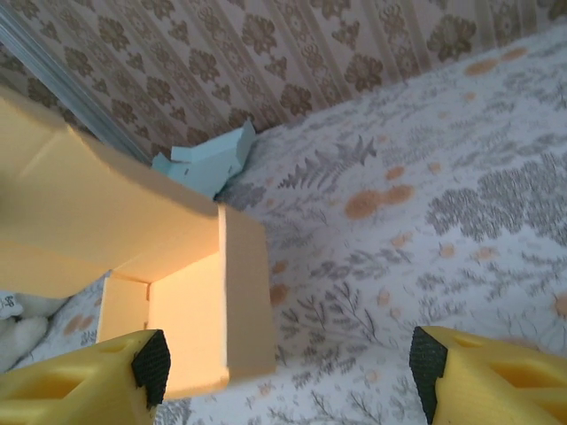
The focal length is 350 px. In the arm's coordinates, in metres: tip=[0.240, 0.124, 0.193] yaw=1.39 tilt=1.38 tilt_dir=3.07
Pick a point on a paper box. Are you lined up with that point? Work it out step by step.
Paper box: pixel (87, 212)
Going straight down, the gripper lands: below the picture
Gap right in the picture ≈ -0.118 m
Gap up in the picture ≈ 0.108 m
Picture right, in the arm's axes = (cos(yaw), sin(yaw)) = (cos(1.39), sin(1.39)) = (0.180, 0.984)
Picture up, in the arm's axes = (-sin(yaw), cos(yaw)) = (-0.984, 0.180)
Move = gap right × picture right + gap up × picture up = -0.118 × (0.180, 0.984) + 0.108 × (-0.984, 0.180) = (-0.128, -0.097) m
Target = tip + move = (0.240, 0.124) + (-0.128, -0.097) = (0.112, 0.027) m
Distance to move = √((-0.128)² + (-0.097)²) = 0.161 m
Lined up (within 0.02 m)? 0.161 ≥ 0.02, so no
